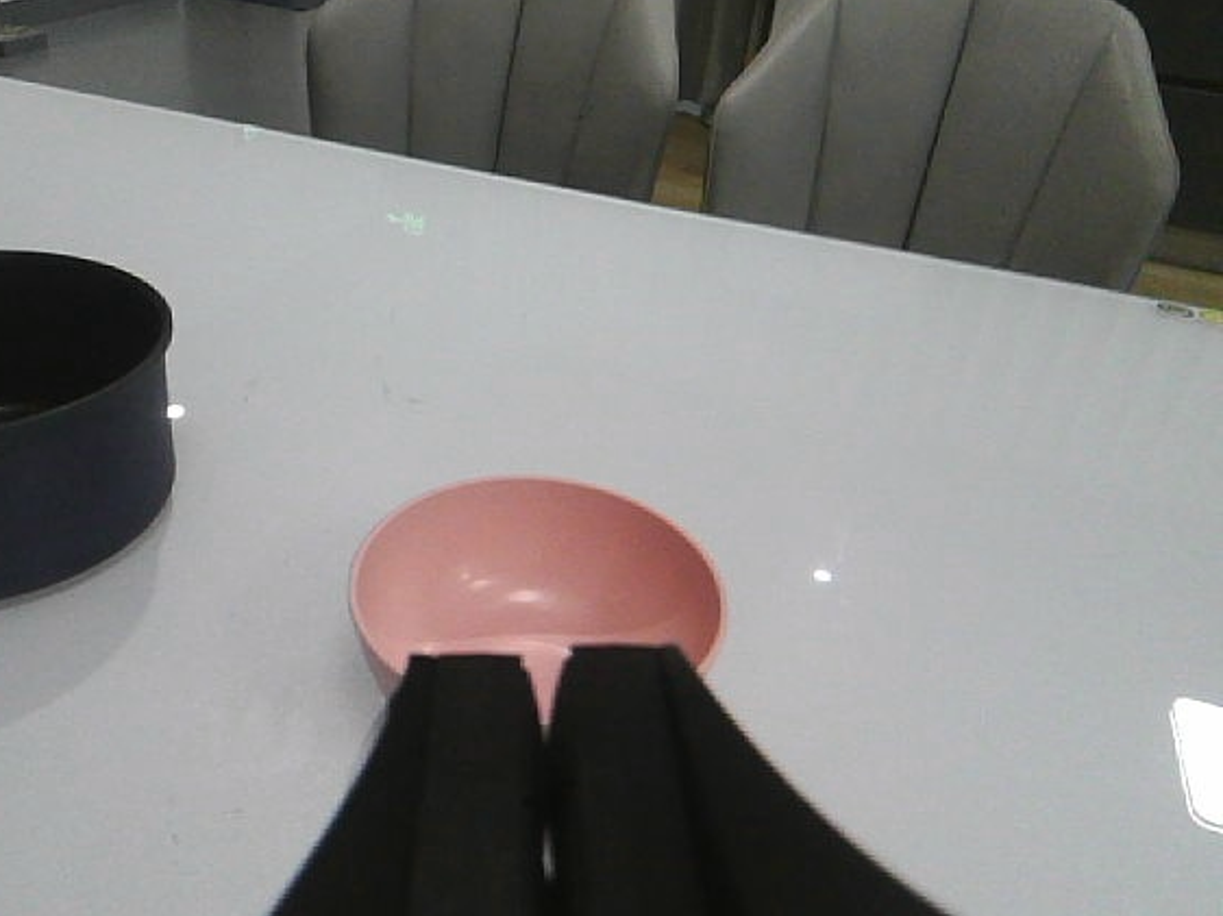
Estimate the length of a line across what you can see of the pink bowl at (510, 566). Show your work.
Physical size ≈ 13.7 cm
Edge pixels: (353, 563), (721, 630)
Size in pixels = sqrt((721 - 353)^2 + (630 - 563)^2) = 374 px
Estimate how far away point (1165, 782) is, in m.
0.406
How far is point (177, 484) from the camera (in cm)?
51.6
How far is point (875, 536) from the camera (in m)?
0.526
